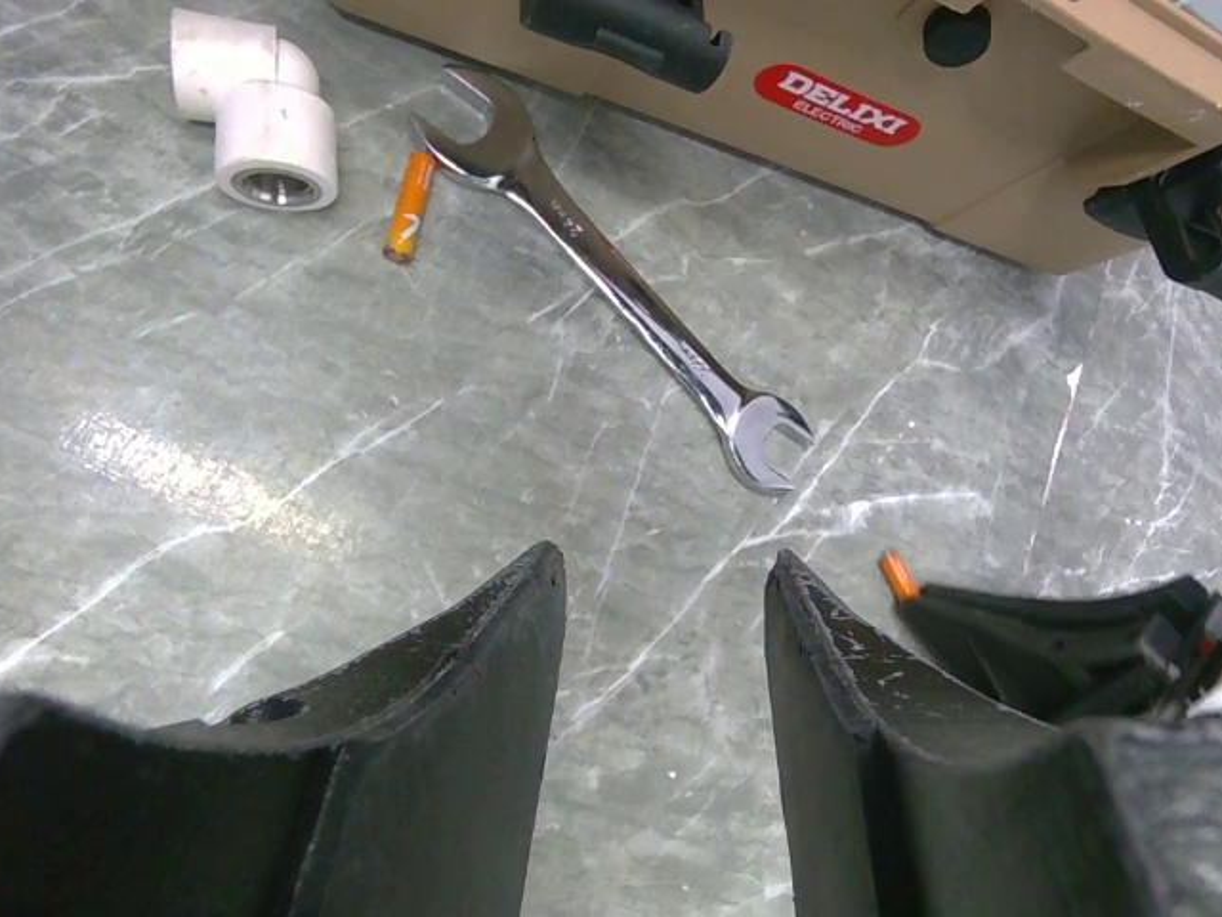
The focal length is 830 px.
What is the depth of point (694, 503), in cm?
35.9
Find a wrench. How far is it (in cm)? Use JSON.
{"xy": [495, 163], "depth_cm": 33.1}
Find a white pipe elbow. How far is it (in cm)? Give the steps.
Location: (243, 75)
Opposite edges: (180, 112), (327, 106)
Apparent size = sqrt((327 - 180)**2 + (112 - 106)**2) = 147 px
Actual size ~ 4.8 cm
Distance = focal length * actual size / apparent size = 830 * 4.8 / 147 = 27.1 cm
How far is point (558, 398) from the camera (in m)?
0.337
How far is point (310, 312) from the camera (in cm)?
29.7
